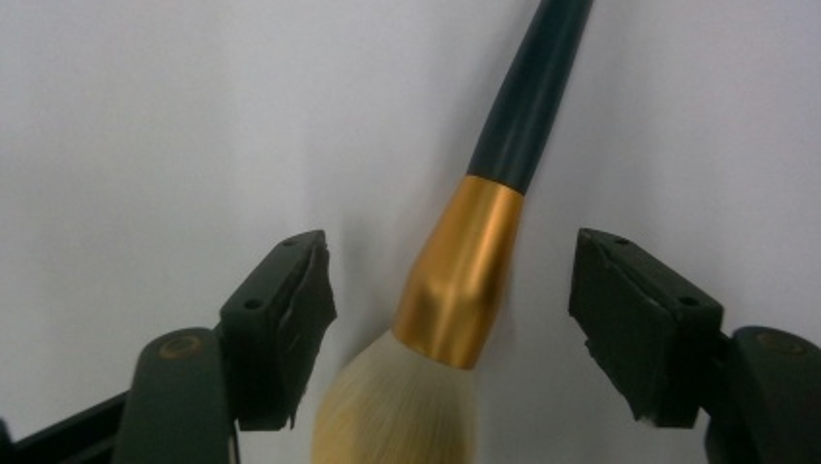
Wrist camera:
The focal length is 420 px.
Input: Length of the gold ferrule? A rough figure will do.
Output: 46mm
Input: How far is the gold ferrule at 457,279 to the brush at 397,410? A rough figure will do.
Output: 33mm
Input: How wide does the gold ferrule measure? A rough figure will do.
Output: 22mm
